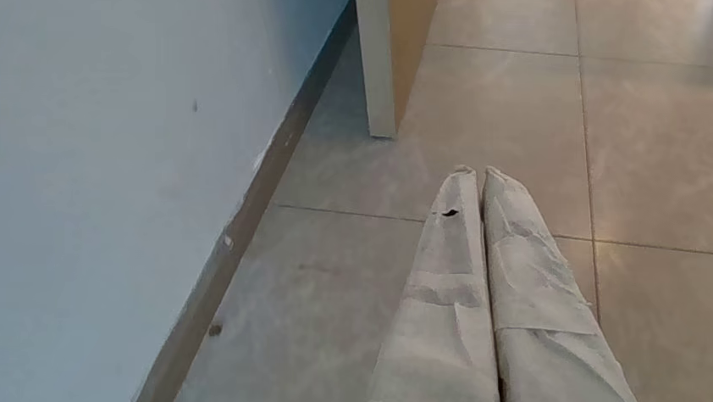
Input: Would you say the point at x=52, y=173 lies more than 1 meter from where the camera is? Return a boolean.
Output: false
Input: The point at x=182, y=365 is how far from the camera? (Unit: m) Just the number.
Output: 0.833
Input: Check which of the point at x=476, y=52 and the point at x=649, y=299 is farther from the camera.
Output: point at x=476, y=52
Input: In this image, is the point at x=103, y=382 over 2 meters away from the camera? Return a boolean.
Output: false
